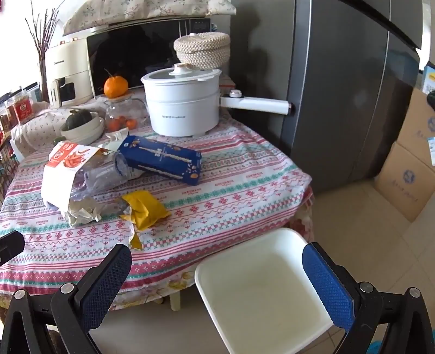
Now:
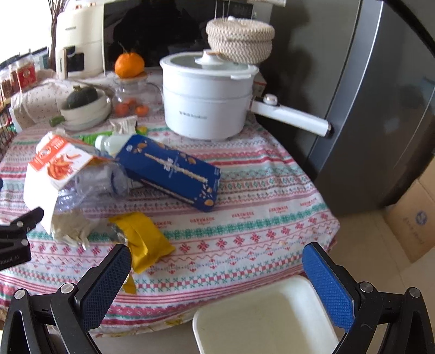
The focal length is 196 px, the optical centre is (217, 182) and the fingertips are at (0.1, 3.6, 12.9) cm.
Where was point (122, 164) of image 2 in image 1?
[122, 154]
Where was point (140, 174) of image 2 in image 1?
[137, 160]
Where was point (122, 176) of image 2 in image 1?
[123, 163]
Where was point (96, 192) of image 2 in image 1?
[104, 175]
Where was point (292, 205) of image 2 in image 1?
[266, 170]
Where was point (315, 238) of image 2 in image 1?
[289, 190]
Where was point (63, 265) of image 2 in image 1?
[78, 243]
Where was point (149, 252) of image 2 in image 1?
[150, 213]
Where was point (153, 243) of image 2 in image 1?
[152, 208]
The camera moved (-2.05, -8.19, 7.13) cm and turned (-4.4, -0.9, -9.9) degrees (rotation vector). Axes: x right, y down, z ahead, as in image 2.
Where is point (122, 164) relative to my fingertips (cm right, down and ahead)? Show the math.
In image 1: (122, 154)
Lens distortion: too large to triangulate
Estimated depth ≈ 27.4 cm
Right of the camera ≈ -14.6 cm
Down from the camera ≈ -2.7 cm
Offset = (right, down, depth) − fingertips = (-14.6, -2.7, 27.4) − (0.1, 3.6, 12.9) = (-14.7, -6.3, 14.5) cm
Is that point where the fingertips would close? no
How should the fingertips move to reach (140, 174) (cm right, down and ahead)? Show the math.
In image 1: (137, 160)
Lens distortion: too large to triangulate
Estimated depth ≈ 28.1 cm
Right of the camera ≈ -11.8 cm
Down from the camera ≈ -1.2 cm
Offset = (right, down, depth) − fingertips = (-11.8, -1.2, 28.1) − (0.1, 3.6, 12.9) = (-11.9, -4.8, 15.2) cm
Is that point where the fingertips would close? no
